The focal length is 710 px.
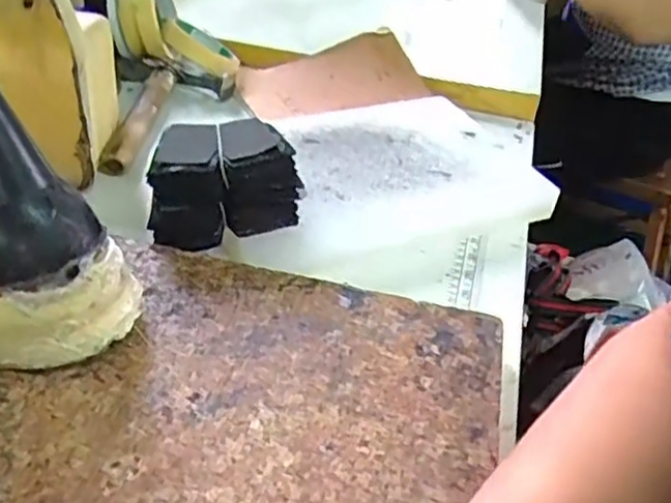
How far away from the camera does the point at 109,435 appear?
1.271 ft

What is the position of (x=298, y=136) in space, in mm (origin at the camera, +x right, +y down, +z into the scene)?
(-34, -107, 662)

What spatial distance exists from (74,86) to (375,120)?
0.281 meters

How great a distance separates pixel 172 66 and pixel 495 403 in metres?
0.511

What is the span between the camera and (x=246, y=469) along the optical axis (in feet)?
1.250

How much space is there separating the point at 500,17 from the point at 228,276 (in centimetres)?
70.0

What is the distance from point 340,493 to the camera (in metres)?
0.374

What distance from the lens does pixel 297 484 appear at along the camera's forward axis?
14.78 inches

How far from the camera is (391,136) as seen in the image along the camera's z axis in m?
0.678

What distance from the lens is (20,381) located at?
40.9 centimetres

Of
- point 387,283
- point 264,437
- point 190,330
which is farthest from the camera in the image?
point 387,283

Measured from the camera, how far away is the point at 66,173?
0.601 metres

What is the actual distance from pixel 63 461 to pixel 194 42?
19.62 inches

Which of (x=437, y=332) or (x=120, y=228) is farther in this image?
(x=120, y=228)

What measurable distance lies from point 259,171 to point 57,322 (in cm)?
17.9

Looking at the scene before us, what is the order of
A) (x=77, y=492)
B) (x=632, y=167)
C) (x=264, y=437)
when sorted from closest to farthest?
1. (x=77, y=492)
2. (x=264, y=437)
3. (x=632, y=167)

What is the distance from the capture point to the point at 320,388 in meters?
0.429

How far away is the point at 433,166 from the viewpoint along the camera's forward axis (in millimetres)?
643

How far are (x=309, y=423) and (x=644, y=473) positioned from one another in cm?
18.7

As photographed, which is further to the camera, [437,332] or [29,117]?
[29,117]

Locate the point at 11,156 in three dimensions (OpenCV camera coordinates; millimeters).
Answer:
(-176, -51, 387)

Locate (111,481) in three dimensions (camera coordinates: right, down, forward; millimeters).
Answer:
(-115, 118, 366)

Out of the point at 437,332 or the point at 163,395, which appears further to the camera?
the point at 437,332
